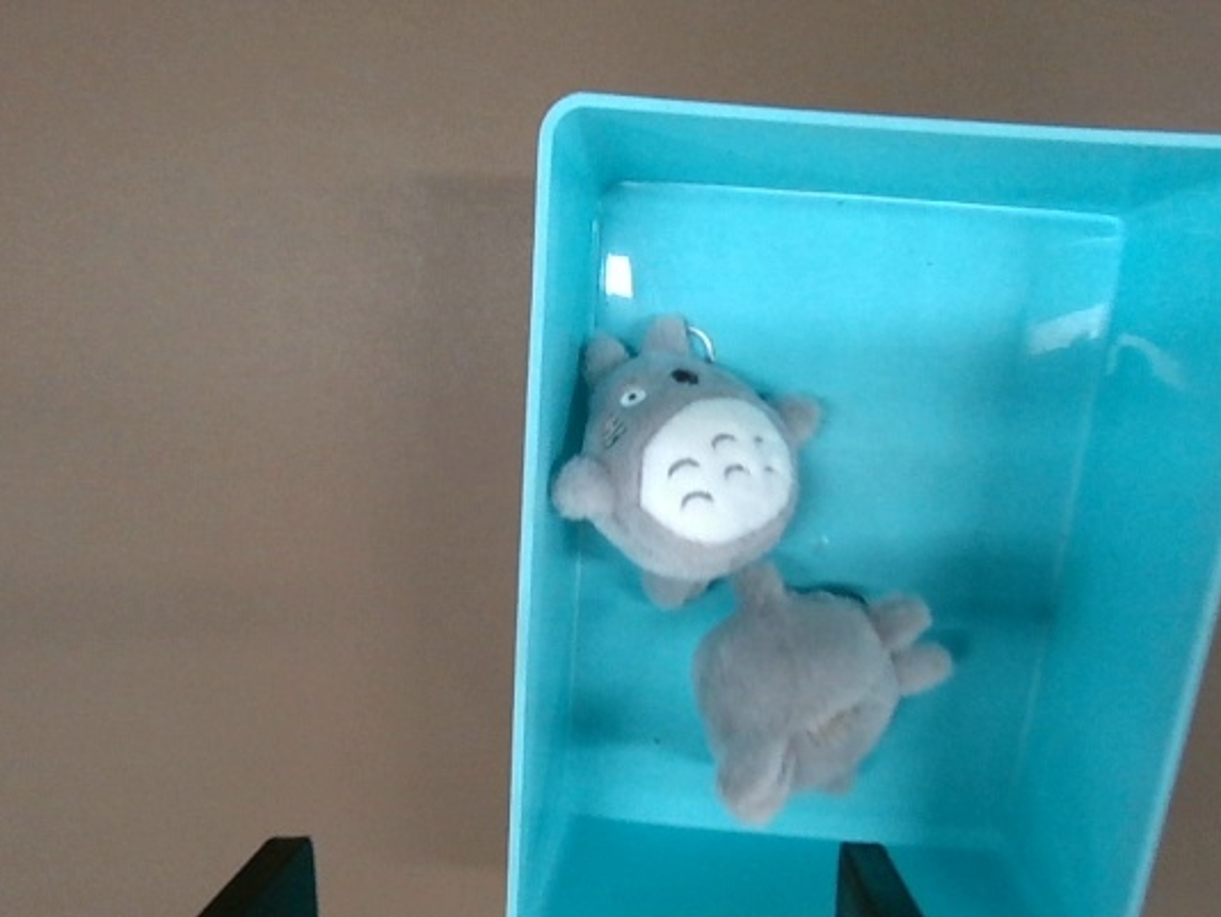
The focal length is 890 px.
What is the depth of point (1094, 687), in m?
0.37
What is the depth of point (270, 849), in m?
0.15
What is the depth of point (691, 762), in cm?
43.9
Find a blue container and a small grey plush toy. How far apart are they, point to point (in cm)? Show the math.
Blue container: pixel (1032, 321), depth ≈ 37.7 cm
Small grey plush toy: pixel (803, 675), depth ≈ 35.5 cm
Offset across the image ≈ 18.0 cm
Depth offset = 37.7 - 35.5 = 2.2 cm
Distance = √(offset across the image² + depth offset²) = √(18.0² + 2.2²) = 18.1 cm
